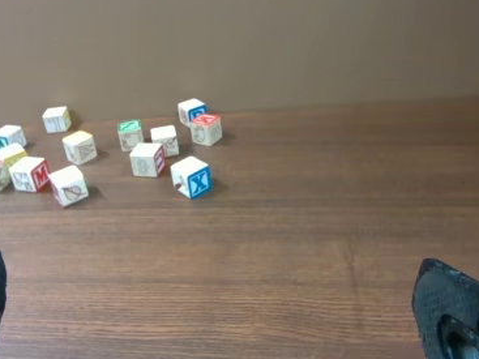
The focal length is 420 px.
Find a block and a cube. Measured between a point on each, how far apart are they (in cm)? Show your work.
Block: at (67, 180), depth ≈ 45.6 cm
Cube: at (189, 170), depth ≈ 44.8 cm
Difference across the image ≈ 13.3 cm
Depth difference = 45.6 − 44.8 = 0.8 cm
Distance = √(difference across the image² + depth difference²) = √(13.3² + 0.8²) = 13.3 cm
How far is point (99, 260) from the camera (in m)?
0.38
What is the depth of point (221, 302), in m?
0.32
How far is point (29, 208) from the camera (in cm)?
46.8
